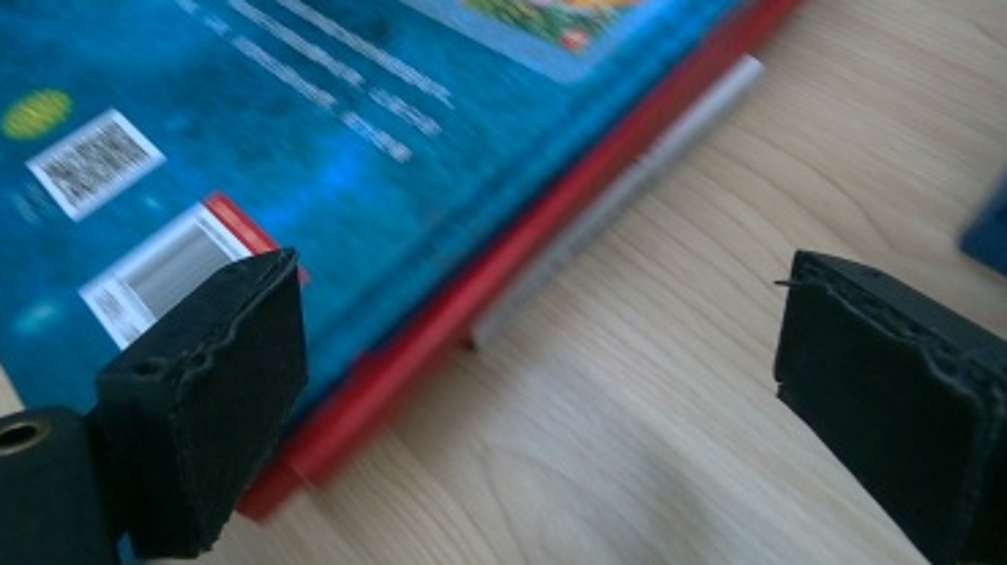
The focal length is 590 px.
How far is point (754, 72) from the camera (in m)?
0.188
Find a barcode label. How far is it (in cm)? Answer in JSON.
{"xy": [162, 271], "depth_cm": 12.8}
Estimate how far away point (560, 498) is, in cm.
13.9
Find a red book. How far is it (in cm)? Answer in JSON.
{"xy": [593, 195], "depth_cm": 15.7}
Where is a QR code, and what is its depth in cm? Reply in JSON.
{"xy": [96, 162], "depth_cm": 14.8}
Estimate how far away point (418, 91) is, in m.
0.150
